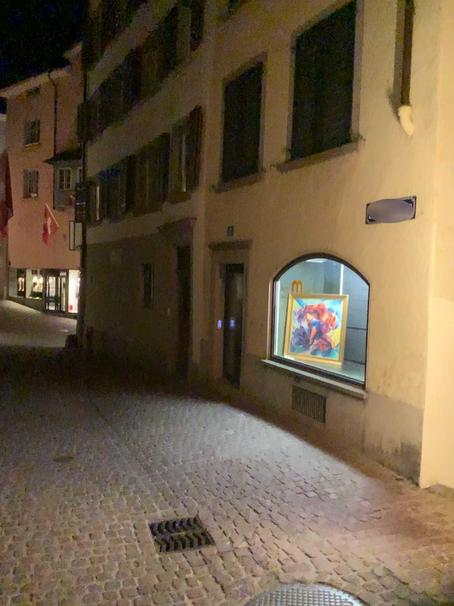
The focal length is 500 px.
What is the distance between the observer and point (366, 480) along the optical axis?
4598mm

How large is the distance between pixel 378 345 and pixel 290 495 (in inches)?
63.7

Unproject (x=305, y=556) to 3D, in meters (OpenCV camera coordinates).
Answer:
(0.51, 1.67, 3.24)

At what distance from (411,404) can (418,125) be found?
2520mm

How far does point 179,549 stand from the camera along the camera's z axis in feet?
11.0

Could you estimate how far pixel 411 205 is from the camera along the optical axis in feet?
15.0

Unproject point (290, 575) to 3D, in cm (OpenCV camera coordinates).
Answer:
(39, 168, 303)

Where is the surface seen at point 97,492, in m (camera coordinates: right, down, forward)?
(-1.08, 1.64, 4.21)

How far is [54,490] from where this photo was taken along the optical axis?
13.8 feet

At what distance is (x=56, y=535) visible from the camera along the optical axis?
11.4 ft

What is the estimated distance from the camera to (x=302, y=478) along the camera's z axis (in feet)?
15.0

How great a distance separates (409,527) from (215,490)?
1.56 meters

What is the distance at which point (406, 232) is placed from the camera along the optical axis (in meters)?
4.62

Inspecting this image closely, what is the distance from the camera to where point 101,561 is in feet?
10.5

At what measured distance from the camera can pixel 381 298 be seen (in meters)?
4.77
